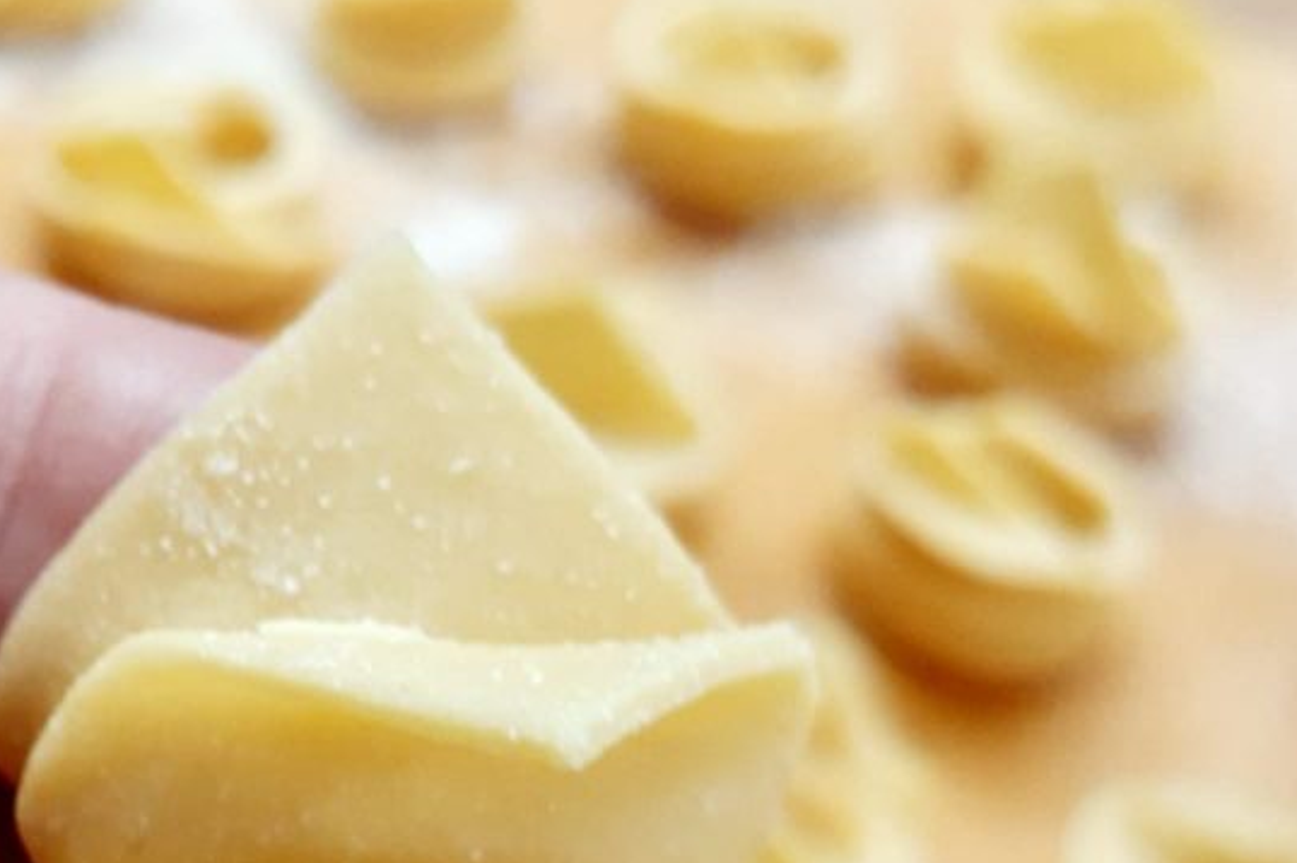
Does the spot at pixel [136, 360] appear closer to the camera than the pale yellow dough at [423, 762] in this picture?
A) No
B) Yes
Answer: A) No
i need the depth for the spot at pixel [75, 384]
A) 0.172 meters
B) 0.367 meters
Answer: A) 0.172 meters
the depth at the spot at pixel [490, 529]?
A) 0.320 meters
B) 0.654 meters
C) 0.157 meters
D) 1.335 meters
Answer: C) 0.157 meters
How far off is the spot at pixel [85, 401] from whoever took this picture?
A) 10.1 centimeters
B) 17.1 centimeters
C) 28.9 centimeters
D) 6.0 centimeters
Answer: B) 17.1 centimeters
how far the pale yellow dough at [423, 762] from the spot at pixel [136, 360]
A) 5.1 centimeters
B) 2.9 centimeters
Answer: B) 2.9 centimeters
